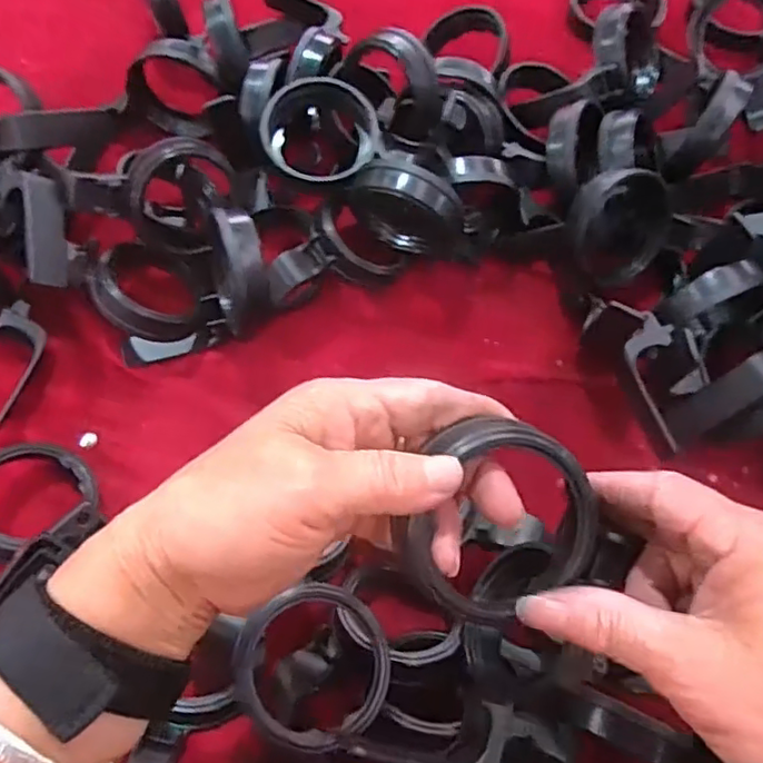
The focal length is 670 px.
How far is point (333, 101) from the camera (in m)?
0.41
